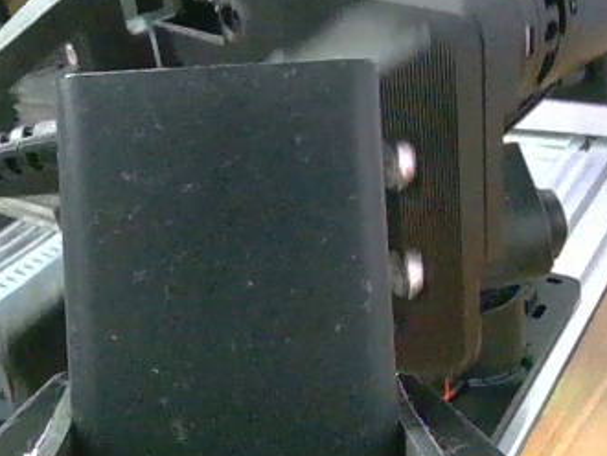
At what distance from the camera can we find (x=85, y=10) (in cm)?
17.6

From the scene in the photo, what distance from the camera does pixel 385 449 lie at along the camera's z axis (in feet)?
0.27

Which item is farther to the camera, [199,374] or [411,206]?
[411,206]

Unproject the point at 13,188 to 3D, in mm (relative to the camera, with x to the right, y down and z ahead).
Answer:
(-69, -9, 167)

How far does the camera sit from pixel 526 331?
1.564 feet

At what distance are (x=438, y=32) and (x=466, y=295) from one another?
1.77 inches

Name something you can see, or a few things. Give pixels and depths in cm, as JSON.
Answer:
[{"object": "black plug", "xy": [229, 296], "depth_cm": 7.7}]

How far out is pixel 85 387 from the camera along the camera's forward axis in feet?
0.25

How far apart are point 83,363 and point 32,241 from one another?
27.16 inches

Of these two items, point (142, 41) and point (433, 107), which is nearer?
point (433, 107)

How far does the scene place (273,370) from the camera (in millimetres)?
77

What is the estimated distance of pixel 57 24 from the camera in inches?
6.79

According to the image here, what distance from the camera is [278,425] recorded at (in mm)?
78

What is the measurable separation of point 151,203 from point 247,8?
0.08m

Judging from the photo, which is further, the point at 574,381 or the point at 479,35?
the point at 574,381

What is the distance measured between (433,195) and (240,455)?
5.5cm

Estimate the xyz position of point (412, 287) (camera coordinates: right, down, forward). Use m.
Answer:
(0.018, 0.010, 0.124)

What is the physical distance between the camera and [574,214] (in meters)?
0.59
